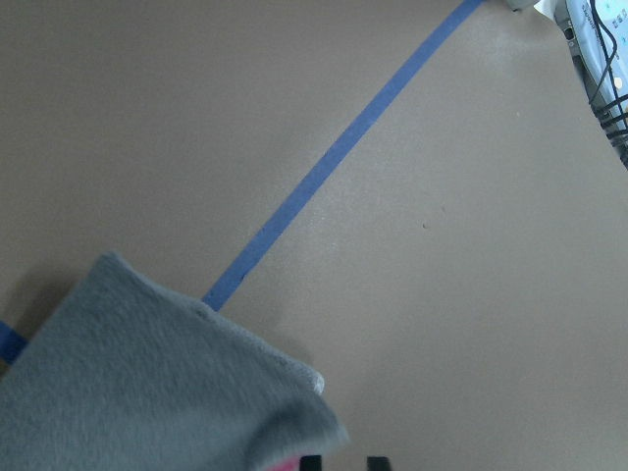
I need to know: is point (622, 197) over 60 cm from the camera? no
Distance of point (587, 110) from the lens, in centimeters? 38.9 cm.
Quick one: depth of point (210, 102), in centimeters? Roughly 22.8 cm from the viewpoint.
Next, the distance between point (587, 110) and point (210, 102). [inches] Around 13.0 in.
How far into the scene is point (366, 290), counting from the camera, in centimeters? The camera is 26.5 cm from point (366, 290).
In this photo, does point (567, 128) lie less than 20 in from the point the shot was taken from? yes
